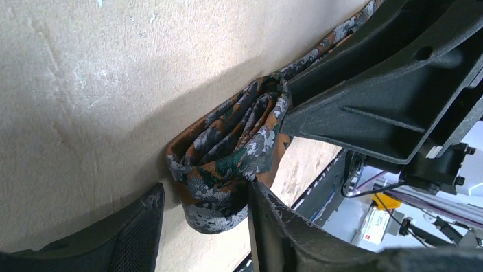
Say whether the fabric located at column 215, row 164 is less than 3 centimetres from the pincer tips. Yes.
